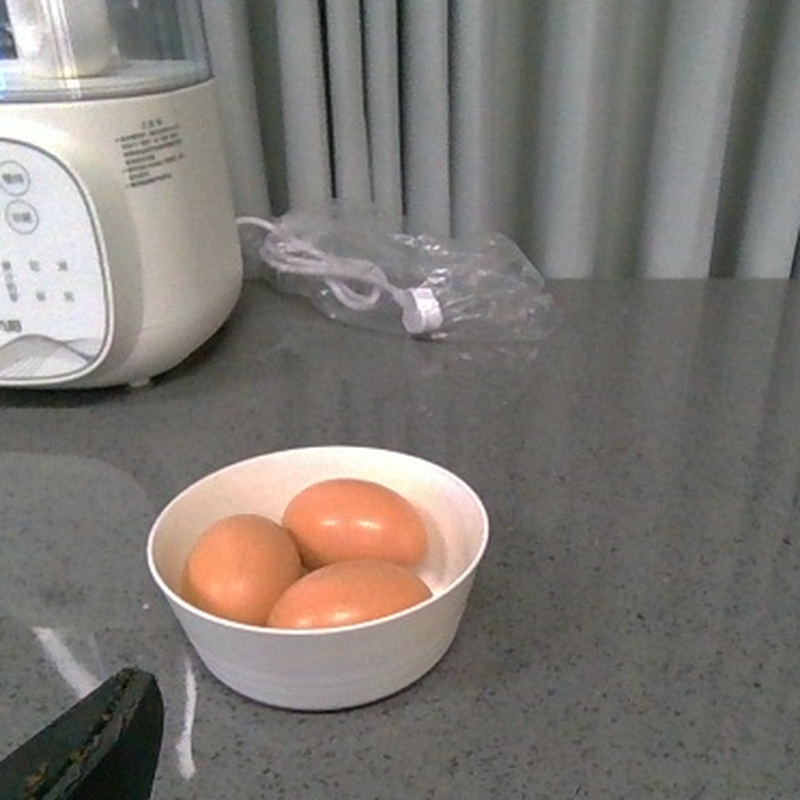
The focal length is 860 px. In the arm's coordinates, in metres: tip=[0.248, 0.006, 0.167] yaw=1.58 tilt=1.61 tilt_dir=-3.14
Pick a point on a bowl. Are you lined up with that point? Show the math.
Bowl: at (325, 672)
Spot straight below the gripper: below the image
Offset right in the image: about -0.041 m
Offset up in the image: about 0.133 m
Image right, in the arm's axes = (cos(yaw), sin(yaw)) = (cos(1.58), sin(1.58)) = (-0.009, 1.000)
Image up, in the arm's axes = (-sin(yaw), cos(yaw)) = (-1.000, -0.009)
Move = offset right * image right + offset up * image up = -0.041 * (-0.009, 1.000) + 0.133 * (-1.000, -0.009) = (-0.133, -0.042) m
New position = tip + move = (0.248, 0.006) + (-0.133, -0.042) = (0.115, -0.036) m
Length of the move = sqrt((-0.133)^2 + (-0.042)^2) = 0.139 m
Lined up (within 0.02 m)? 0.139 >= 0.02, so no
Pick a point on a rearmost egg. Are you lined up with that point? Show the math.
Rearmost egg: at (355, 521)
Spot straight below the gripper: below the image
Offset right in the image: about -0.035 m
Offset up in the image: about 0.199 m
Image right, in the arm's axes = (cos(yaw), sin(yaw)) = (cos(1.58), sin(1.58)) = (-0.009, 1.000)
Image up, in the arm's axes = (-sin(yaw), cos(yaw)) = (-1.000, -0.009)
Move = offset right * image right + offset up * image up = -0.035 * (-0.009, 1.000) + 0.199 * (-1.000, -0.009) = (-0.199, -0.037) m
New position = tip + move = (0.248, 0.006) + (-0.199, -0.037) = (0.049, -0.031) m
Length of the move = sqrt((-0.199)^2 + (-0.037)^2) = 0.202 m
Lined up (within 0.02 m)? 0.202 >= 0.02, so no
